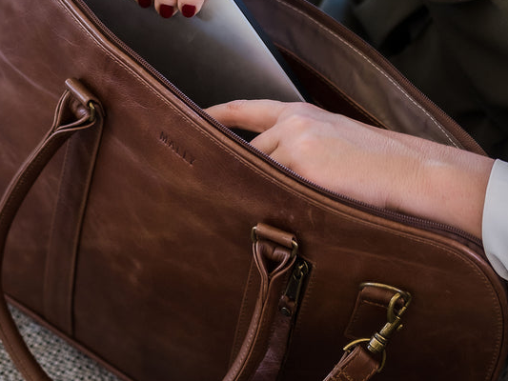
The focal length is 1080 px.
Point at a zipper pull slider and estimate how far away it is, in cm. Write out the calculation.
Position in the image: (294, 289)
Endpoints: (285, 315), (304, 259)
Apparent size = sqrt((304 - 285)^2 + (315 - 259)^2) = 59 px
True size: about 3.6 cm
Distance = focal length * true size / apparent size = 1080 * 3.6 / 59 = 65.9 cm
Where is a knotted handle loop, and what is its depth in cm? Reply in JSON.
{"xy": [30, 368], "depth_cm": 69.7}
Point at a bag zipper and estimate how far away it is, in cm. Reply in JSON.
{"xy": [228, 131], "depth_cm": 63.7}
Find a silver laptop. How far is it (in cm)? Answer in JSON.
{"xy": [190, 42], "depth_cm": 71.4}
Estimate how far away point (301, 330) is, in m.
0.669
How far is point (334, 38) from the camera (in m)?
0.727
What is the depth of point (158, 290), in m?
0.714
